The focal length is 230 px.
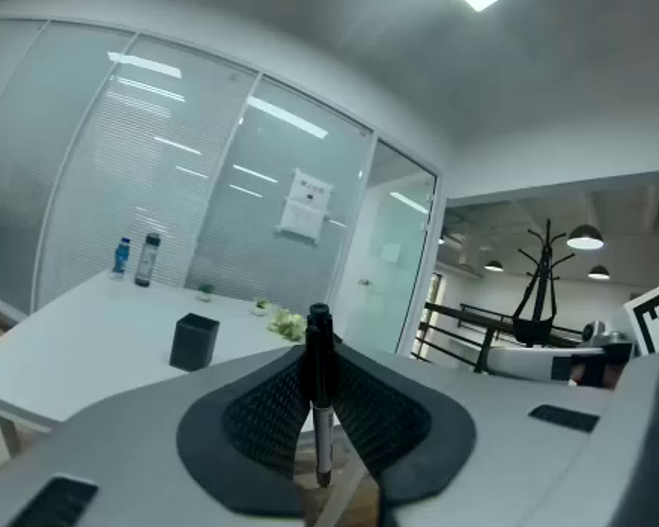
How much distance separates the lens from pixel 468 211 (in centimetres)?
390.4

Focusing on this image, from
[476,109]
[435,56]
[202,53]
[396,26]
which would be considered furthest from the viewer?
[476,109]

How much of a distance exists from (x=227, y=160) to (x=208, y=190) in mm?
258

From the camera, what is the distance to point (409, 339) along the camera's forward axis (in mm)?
2255

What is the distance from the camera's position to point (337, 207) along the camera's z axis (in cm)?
179.4

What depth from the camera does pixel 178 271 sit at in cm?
133.9

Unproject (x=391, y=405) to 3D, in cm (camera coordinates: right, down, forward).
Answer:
(2.1, 4.8, 7.0)

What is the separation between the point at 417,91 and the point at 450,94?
0.455m

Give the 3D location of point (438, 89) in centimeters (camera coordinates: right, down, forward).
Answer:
(131.6, -199.8, 206.5)

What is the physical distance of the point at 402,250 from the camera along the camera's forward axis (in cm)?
242.8

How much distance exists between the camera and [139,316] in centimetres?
62.3

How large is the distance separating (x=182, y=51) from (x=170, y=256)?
1.603 m

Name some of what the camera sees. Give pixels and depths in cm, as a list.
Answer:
- dark marker [318,405]: 10.8 cm

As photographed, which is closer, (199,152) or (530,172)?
(199,152)

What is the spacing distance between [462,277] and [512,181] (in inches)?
169.81

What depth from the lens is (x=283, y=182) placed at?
158.6 centimetres

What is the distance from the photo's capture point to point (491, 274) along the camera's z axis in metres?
5.206

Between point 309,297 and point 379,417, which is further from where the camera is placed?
point 309,297
